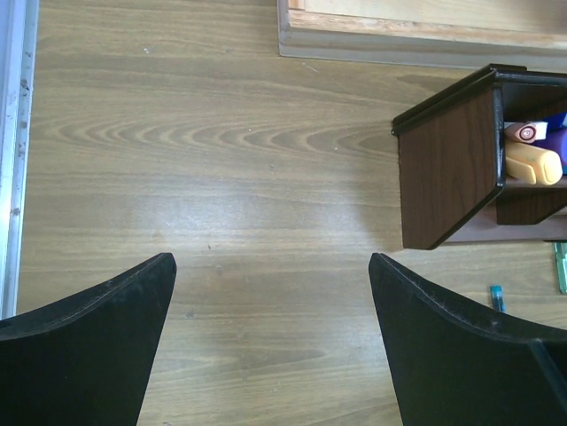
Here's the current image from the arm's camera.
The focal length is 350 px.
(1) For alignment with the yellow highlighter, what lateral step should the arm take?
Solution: 16.7 centimetres to the right
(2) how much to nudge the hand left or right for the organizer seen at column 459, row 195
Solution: 14.5 centimetres to the right
